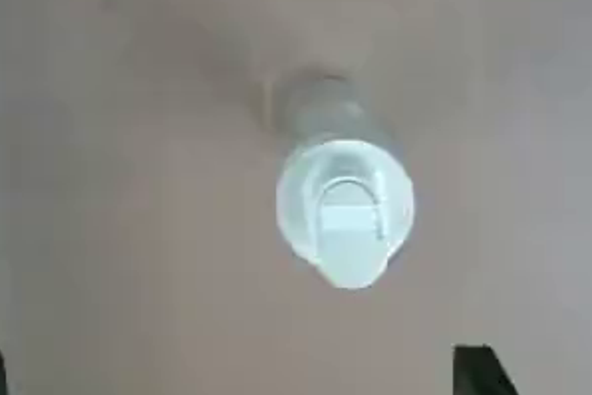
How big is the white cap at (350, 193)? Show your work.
Real size ≈ 5.9 cm
Endpoints: (304, 259), (383, 147)
Size in pixels = √((383 − 304)² + (259 − 147)²) = 137 px
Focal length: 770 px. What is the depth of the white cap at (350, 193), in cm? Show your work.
Depth = focal length × real size / size in pixels = 770 × 5.9 / 137 = 33.2 cm
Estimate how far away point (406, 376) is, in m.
0.57
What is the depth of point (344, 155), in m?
0.33
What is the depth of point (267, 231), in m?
0.56
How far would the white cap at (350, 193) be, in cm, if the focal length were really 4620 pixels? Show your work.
Depth = focal length × real size / size in pixels = 4620 × 5.9 / 137 = 199.0 cm
